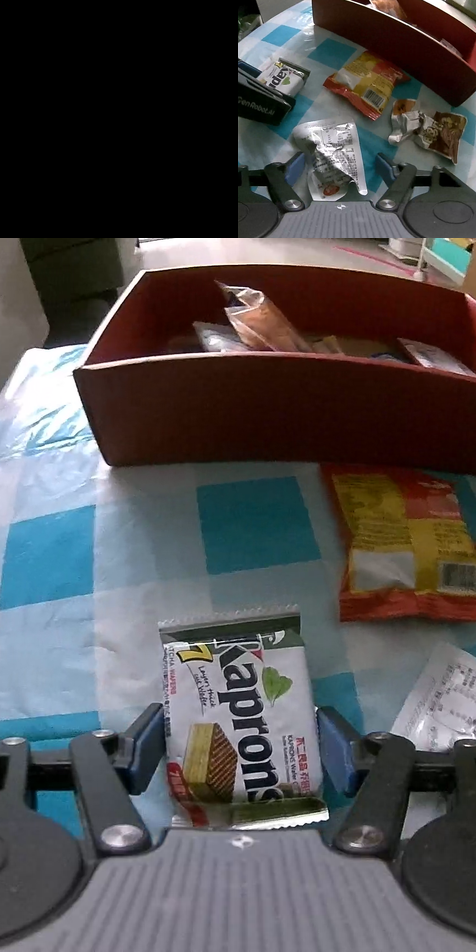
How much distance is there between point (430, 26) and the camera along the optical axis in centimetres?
28.0

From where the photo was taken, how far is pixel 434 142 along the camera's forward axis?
0.541 ft

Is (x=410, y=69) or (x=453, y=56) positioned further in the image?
(x=410, y=69)

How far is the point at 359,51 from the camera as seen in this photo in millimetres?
229

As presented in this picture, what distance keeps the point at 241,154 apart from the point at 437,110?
25.4cm

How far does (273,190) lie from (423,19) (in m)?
0.380

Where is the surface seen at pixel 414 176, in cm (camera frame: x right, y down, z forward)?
(3.5, 3.4, 8.6)

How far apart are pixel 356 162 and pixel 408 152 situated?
6.9cm

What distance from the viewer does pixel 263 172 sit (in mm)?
79

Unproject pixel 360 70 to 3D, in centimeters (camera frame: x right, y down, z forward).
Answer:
(0.4, -5.8, 18.5)

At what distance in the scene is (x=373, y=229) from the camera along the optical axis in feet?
0.146

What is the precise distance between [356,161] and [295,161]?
0.052m

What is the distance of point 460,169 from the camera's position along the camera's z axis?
0.168 meters

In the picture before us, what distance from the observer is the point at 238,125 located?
0.158 metres

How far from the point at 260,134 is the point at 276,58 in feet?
0.398

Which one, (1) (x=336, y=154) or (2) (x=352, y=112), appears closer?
(1) (x=336, y=154)

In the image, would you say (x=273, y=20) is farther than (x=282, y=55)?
Yes

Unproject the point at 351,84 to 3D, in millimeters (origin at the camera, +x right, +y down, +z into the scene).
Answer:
(-6, -40, 180)

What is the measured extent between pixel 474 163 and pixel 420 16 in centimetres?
30.3

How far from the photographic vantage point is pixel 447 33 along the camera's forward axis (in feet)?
0.880

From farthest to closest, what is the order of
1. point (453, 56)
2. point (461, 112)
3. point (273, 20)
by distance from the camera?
point (273, 20), point (461, 112), point (453, 56)

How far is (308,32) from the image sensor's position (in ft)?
0.788

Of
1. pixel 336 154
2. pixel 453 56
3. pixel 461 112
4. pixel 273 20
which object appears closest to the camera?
pixel 336 154
